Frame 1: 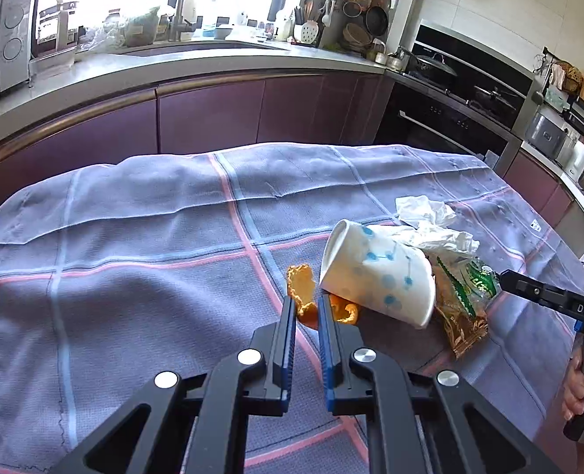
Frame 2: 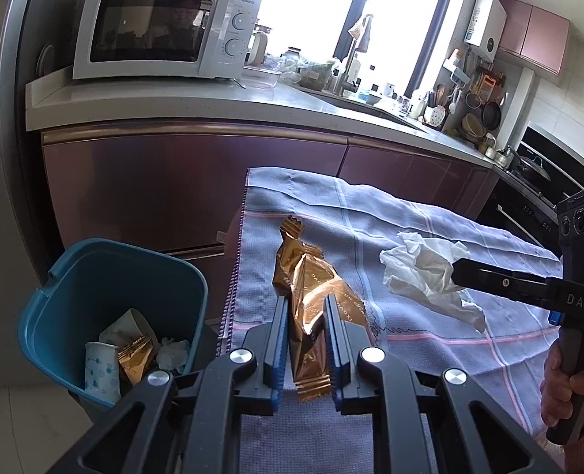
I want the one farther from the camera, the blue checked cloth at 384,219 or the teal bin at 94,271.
blue checked cloth
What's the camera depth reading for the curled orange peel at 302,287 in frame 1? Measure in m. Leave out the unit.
0.143
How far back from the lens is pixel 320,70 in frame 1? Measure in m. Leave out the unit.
0.836
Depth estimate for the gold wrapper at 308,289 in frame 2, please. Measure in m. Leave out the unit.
0.134
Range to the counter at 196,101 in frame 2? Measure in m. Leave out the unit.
0.434
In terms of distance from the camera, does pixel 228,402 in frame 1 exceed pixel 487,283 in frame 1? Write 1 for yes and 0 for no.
0
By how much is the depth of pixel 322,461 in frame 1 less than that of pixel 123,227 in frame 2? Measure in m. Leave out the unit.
0.404
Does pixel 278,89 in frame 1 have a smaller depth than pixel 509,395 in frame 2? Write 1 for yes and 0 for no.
0
